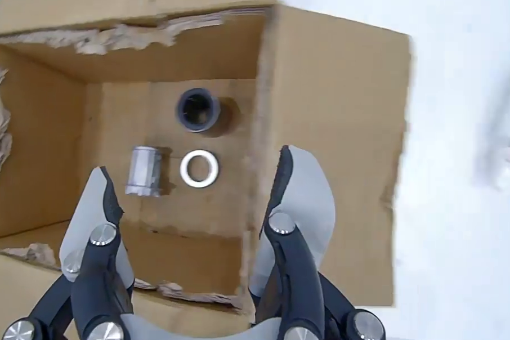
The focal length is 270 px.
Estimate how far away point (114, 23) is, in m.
0.238
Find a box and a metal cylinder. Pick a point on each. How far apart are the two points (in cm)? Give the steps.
Box: at (104, 24), depth: about 24.1 cm
Metal cylinder: at (144, 174), depth: about 35.7 cm
Difference in the image plane: about 14.3 cm
Depth difference = 35.7 - 24.1 = 11.6 cm
Straight-line distance = sqrt(difference in the image plane^2 + depth difference^2) = sqrt(14.3^2 + 11.6^2) = 18.4 cm
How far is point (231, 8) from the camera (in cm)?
20.4
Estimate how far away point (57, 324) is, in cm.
7.5
